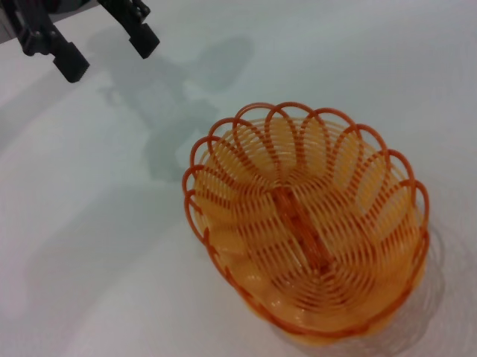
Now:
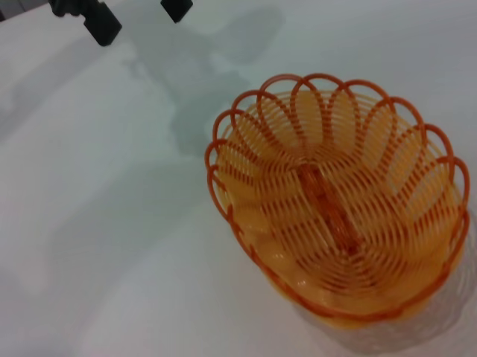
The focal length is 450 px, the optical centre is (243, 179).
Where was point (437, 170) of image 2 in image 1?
[400, 193]
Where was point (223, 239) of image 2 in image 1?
[199, 262]
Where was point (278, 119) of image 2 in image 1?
[253, 144]
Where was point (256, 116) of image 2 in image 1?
[232, 142]
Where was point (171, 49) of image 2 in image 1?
[145, 78]
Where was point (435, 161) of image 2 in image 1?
[398, 184]
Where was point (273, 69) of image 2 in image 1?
[246, 97]
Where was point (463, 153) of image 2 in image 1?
[424, 175]
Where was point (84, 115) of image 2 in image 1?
[59, 142]
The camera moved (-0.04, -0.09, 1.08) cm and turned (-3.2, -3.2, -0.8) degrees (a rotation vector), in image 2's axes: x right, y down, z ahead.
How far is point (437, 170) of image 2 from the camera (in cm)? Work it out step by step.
Same point in image 1: (400, 193)
Lens distortion: small
With the camera's turn undone = (400, 193) rotated by (3.2, 3.2, 0.8) degrees = (429, 170)
Parallax in x = 429 - 437 = -8 px, too small to triangulate
Depth by eye: about 25.8 cm
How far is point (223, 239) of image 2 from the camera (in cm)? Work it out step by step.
Same point in image 1: (199, 262)
Lens distortion: small
With the camera's turn undone = (199, 262) rotated by (3.2, 3.2, 0.8) degrees = (224, 236)
Parallax in y = 236 - 239 = -3 px, too small to triangulate
Depth by eye: about 31.4 cm
